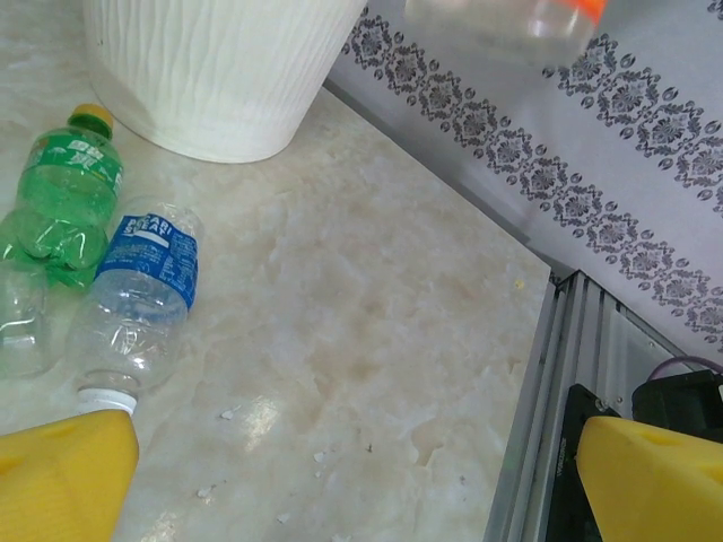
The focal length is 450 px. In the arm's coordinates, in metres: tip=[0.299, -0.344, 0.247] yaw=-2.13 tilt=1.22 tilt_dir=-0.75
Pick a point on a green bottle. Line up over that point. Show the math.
Green bottle: pixel (69, 186)
Going straight down, the gripper lands: below the image
Offset right in the image ≈ -0.131 m
Offset up in the image ≈ 0.199 m
Image right, in the arm's axes = (cos(yaw), sin(yaw)) = (cos(-2.13), sin(-2.13)) = (-0.531, -0.848)
Image up, in the arm's axes = (-sin(yaw), cos(yaw)) = (0.848, -0.531)
Move = offset right · image right + offset up · image up = -0.131 · (-0.531, -0.848) + 0.199 · (0.848, -0.531) = (0.238, 0.005) m
New position = tip + move = (0.299, -0.344) + (0.238, 0.005) = (0.537, -0.339) m
Distance to move = √(0.238² + 0.005²) = 0.238 m
Already lined up (within 0.02 m)? 0.238 ≥ 0.02, so no
